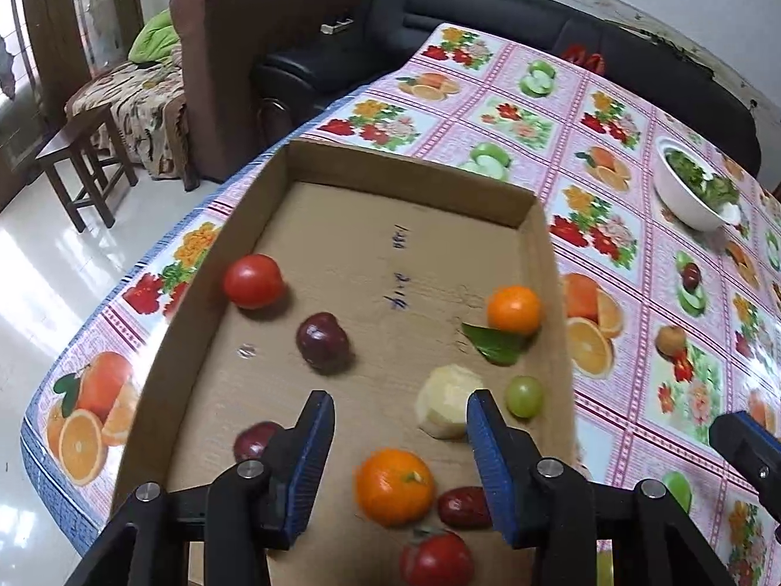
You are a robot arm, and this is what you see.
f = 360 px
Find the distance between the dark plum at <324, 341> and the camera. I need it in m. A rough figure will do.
I'd estimate 0.18 metres.

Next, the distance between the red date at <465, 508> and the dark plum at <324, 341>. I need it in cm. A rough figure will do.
About 11 centimetres.

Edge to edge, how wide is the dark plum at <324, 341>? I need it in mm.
26 millimetres, roughly.

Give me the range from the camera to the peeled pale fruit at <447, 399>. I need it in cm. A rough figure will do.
I'd estimate 16 centimetres.

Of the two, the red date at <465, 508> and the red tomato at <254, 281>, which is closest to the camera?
The red date is nearer the lens.

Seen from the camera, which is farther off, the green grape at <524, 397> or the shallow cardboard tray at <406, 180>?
That's the shallow cardboard tray.

